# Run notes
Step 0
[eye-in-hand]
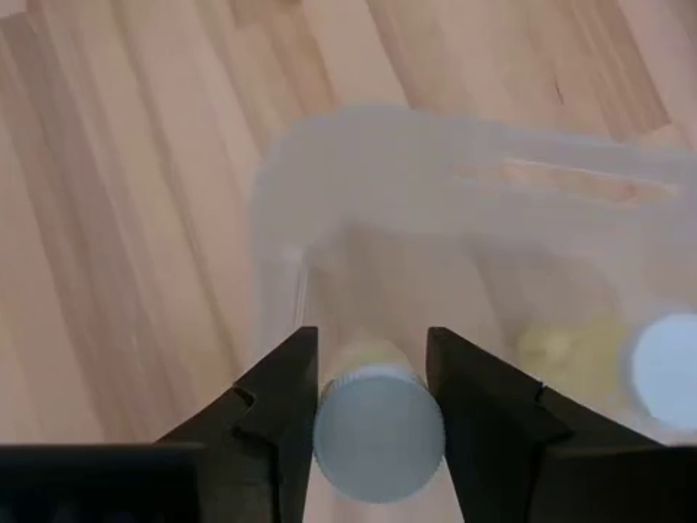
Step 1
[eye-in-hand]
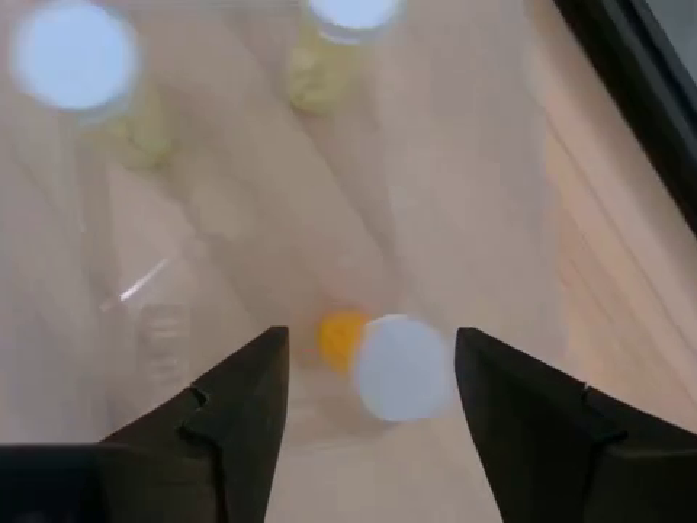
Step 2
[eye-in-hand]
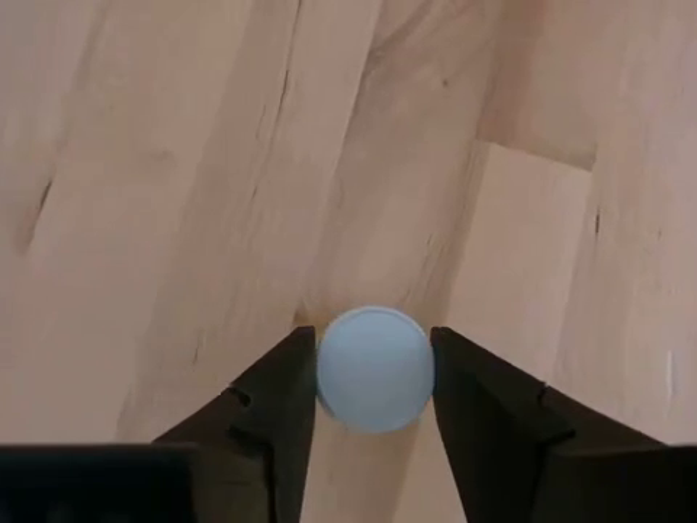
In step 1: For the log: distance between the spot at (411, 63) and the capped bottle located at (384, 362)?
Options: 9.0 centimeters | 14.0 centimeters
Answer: 14.0 centimeters
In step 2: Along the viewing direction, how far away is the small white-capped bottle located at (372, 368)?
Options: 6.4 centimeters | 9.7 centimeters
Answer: 9.7 centimeters
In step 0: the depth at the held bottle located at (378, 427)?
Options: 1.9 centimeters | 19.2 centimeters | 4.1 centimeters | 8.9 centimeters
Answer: 8.9 centimeters
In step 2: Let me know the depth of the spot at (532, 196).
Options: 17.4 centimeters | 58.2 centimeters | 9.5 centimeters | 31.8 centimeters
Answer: 17.4 centimeters
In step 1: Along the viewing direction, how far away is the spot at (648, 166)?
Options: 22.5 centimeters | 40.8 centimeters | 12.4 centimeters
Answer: 22.5 centimeters
